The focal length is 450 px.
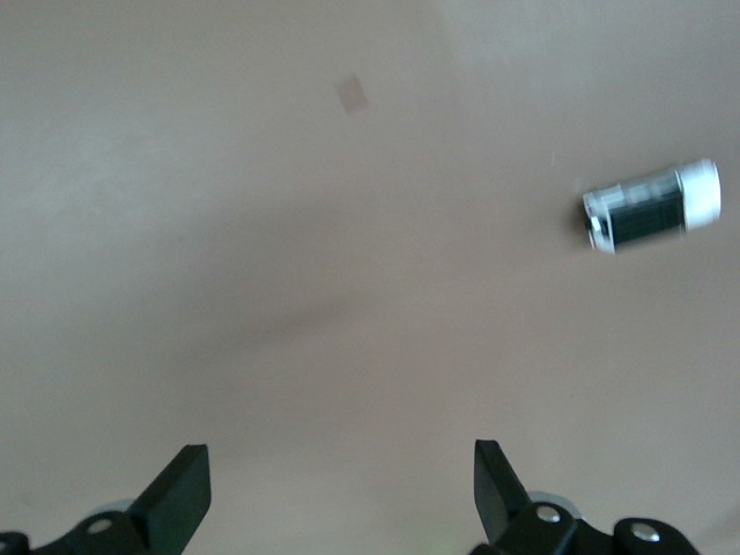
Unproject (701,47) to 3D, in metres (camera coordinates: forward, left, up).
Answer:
(0.415, -0.306, 0.219)

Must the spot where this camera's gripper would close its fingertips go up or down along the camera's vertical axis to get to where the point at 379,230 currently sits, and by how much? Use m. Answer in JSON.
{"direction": "up", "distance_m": 0.117}

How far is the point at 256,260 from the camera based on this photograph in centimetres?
49.0

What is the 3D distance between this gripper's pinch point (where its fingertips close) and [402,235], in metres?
0.34

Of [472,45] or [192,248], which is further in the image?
[192,248]

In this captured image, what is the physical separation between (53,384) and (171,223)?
10.50 inches

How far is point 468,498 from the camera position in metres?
0.60

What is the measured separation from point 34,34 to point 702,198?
66.1cm

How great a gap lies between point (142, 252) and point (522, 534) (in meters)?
0.49

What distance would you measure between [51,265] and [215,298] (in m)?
0.18

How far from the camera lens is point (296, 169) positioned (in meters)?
0.46

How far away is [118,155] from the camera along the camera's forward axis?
17.82 inches

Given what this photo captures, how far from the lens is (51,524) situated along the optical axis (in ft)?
2.04

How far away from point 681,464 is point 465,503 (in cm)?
28.5

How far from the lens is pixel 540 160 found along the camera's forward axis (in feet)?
1.48

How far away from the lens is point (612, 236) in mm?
452

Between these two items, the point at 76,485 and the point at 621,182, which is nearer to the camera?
the point at 621,182

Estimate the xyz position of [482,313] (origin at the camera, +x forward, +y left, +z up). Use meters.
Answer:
(0.509, -0.124, -0.036)

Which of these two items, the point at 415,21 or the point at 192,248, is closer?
the point at 415,21

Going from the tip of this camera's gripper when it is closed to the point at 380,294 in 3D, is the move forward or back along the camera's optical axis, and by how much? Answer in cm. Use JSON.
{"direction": "forward", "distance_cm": 33.8}

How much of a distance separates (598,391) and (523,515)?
0.50 metres

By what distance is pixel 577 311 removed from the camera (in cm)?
50.7

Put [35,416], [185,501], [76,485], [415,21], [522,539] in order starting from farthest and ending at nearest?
[76,485]
[35,416]
[415,21]
[185,501]
[522,539]

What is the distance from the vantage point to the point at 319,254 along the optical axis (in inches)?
19.17

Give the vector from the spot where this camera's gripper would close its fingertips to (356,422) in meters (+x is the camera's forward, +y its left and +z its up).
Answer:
(0.397, 0.011, -0.113)

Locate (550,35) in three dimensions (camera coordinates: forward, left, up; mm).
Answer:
(413, -165, 230)

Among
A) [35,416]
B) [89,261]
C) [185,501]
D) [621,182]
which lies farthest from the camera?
[35,416]
